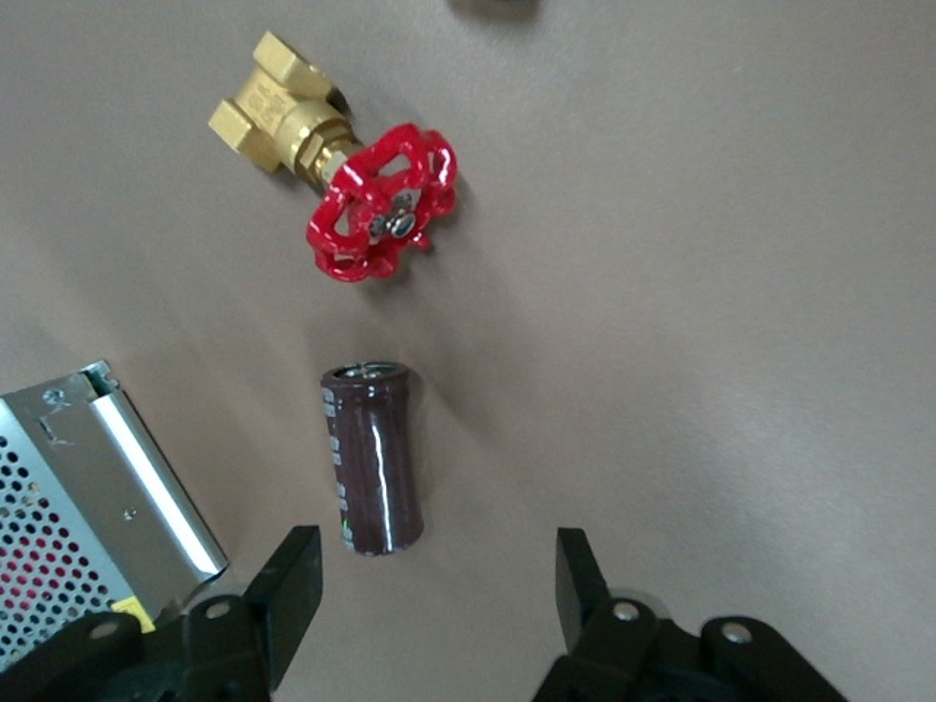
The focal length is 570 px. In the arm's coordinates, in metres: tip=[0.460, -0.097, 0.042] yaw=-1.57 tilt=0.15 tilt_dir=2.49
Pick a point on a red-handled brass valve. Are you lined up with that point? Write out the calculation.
Red-handled brass valve: at (388, 186)
Going straight down, the gripper lands at: (457, 493)
Error right in the image ~ -0.011 m
Error up in the image ~ 0.108 m
Image right, in the arm's axes = (cos(yaw), sin(yaw)) = (cos(-1.57), sin(-1.57)) = (0.001, -1.000)
Image up, in the arm's axes = (-sin(yaw), cos(yaw)) = (1.000, 0.001)
Move = error right * image right + error up * image up = -0.011 * (0.001, -1.000) + 0.108 * (1.000, 0.001) = (0.108, 0.011) m
New position = tip + move = (0.460, -0.097) + (0.108, 0.011) = (0.568, -0.086) m
Length of the move = sqrt(0.108**2 + 0.011**2) = 0.109 m
Lined up (within 0.02 m)? 0.109 >= 0.02, so no
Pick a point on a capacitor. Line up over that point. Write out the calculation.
Capacitor: at (366, 395)
Going straight down, the gripper lands at: (457, 493)
Error right in the image ~ -0.025 m
Error up in the image ~ 0.046 m
Image right, in the arm's axes = (cos(yaw), sin(yaw)) = (cos(-1.57), sin(-1.57)) = (0.001, -1.000)
Image up, in the arm's axes = (-sin(yaw), cos(yaw)) = (1.000, 0.001)
Move = error right * image right + error up * image up = -0.025 * (0.001, -1.000) + 0.046 * (1.000, 0.001) = (0.046, 0.025) m
New position = tip + move = (0.460, -0.097) + (0.046, 0.025) = (0.506, -0.072) m
Length of the move = sqrt(0.046**2 + 0.025**2) = 0.052 m
Lined up to begin with (within 0.02 m)? 0.052 >= 0.02, so no
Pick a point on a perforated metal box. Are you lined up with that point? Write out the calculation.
Perforated metal box: at (103, 530)
Going straight down, the gripper lands at: (457, 493)
Error right in the image ~ -0.121 m
Error up in the image ~ -0.002 m
Image right, in the arm's axes = (cos(yaw), sin(yaw)) = (cos(-1.57), sin(-1.57)) = (0.001, -1.000)
Image up, in the arm's axes = (-sin(yaw), cos(yaw)) = (1.000, 0.001)
Move = error right * image right + error up * image up = -0.121 * (0.001, -1.000) + (-0.002) * (1.000, 0.001) = (-0.002, 0.121) m
New position = tip + move = (0.460, -0.097) + (-0.002, 0.121) = (0.458, 0.024) m
Length of the move = sqrt((-0.002)**2 + 0.121**2) = 0.121 m
Lined up (within 0.02 m)? 0.121 >= 0.02, so no
